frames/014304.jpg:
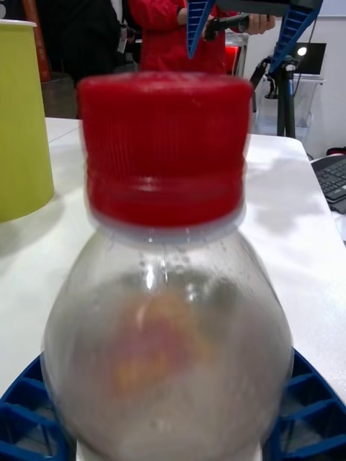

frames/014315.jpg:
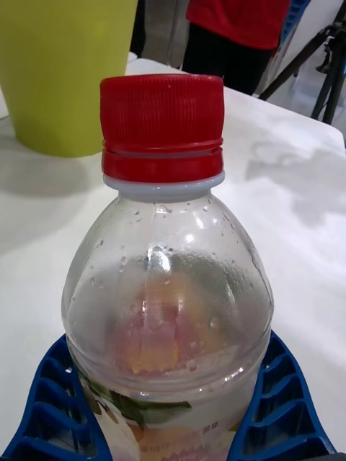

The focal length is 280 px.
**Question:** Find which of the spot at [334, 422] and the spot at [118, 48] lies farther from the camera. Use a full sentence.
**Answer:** Of the spot at [334, 422] and the spot at [118, 48], the camera is farther from the spot at [118, 48].

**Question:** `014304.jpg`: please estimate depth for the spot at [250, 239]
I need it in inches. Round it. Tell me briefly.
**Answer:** The spot at [250, 239] is at a depth of 14 inches.

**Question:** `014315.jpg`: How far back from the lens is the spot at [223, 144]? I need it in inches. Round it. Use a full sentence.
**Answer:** As far as I can tell, the spot at [223, 144] is 22 inches from the camera.

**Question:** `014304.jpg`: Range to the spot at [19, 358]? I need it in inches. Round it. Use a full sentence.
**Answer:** From the lens, the spot at [19, 358] is about 9 inches away.

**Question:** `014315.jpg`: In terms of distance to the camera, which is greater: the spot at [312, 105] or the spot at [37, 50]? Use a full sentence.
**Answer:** Ranking the spot at [312, 105] and the spot at [37, 50] by depth, the farther comes out as the spot at [312, 105].

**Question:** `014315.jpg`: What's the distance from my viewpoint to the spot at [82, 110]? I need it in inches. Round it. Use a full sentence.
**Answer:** The camera is separated from the spot at [82, 110] by 15 inches.

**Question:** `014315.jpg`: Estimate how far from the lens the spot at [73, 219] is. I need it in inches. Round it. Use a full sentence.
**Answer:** The spot at [73, 219] appears at a camera distance of 13 inches.

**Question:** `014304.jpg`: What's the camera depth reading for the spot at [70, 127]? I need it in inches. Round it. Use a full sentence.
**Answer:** The z-distance from the camera to the spot at [70, 127] is 31 inches.

